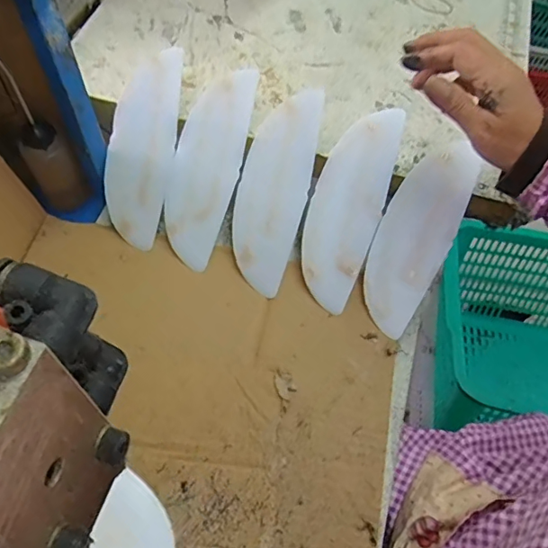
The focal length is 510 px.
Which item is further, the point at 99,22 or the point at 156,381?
the point at 99,22

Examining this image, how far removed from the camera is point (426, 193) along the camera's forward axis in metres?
0.536

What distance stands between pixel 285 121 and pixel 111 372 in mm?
446

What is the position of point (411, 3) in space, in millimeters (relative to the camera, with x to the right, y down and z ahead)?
(191, -376, 715)

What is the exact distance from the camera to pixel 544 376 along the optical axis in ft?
3.421

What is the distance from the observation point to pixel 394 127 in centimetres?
55.8

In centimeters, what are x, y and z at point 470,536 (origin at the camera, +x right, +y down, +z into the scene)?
(16.2, 21.7, 42.4)

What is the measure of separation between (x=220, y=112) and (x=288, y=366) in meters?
0.283

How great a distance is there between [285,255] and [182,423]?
0.649ft

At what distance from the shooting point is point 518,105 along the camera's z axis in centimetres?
37.7

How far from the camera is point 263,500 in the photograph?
42.2 centimetres

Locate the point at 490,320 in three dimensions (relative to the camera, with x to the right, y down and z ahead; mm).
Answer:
(472, 102, 1117)

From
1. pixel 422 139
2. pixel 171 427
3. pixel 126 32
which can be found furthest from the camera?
pixel 126 32

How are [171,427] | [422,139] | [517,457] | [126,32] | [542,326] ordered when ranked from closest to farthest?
[171,427], [517,457], [422,139], [126,32], [542,326]

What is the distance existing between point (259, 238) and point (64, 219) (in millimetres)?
223

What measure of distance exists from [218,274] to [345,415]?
192 millimetres

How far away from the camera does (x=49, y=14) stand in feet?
1.371

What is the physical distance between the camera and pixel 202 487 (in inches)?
16.71

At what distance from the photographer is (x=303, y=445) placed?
446 millimetres

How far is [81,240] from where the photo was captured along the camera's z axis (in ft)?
1.809

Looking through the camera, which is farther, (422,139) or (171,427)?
(422,139)

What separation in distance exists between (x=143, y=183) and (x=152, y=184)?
0.011 m

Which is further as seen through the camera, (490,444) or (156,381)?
(490,444)
